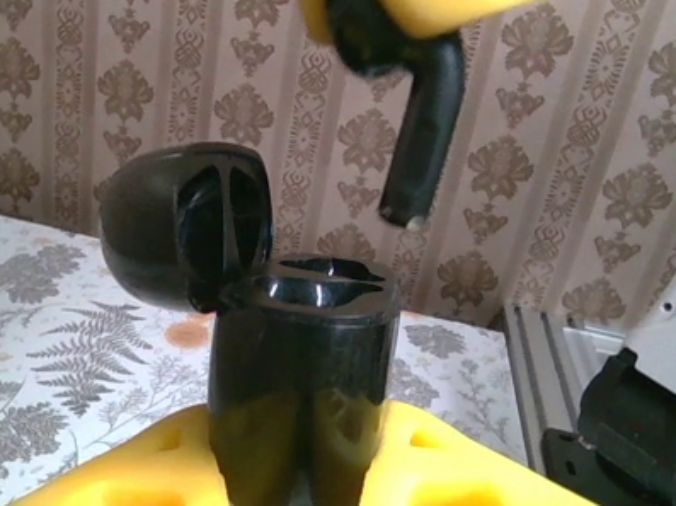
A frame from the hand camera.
Between the black stemmed earbud seen at (419,145) and the spot at (358,133), the nearer to the camera turns out to be the black stemmed earbud seen at (419,145).
The vector from the spot at (358,133) to the spot at (639,123) has a length of 28 cm.
From the camera, the spot at (53,140) is more distant than the spot at (540,379) by 11 cm.
Between the spot at (171,276) and the spot at (658,178), the one lying at greater depth is the spot at (658,178).
